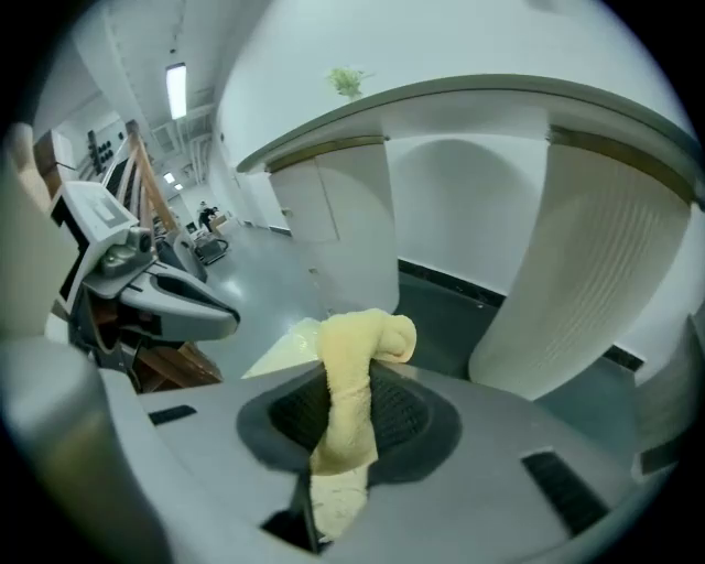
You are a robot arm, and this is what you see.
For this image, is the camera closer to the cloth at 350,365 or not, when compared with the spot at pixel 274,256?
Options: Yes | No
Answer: Yes
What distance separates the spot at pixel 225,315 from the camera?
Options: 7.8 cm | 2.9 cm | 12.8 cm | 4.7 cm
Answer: 12.8 cm
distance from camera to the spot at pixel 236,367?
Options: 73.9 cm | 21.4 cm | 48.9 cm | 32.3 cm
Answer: 73.9 cm
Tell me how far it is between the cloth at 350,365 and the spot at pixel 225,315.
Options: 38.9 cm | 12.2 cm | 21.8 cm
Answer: 12.2 cm
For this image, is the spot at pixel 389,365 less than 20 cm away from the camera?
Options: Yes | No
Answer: Yes
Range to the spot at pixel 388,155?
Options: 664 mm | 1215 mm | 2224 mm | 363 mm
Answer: 664 mm
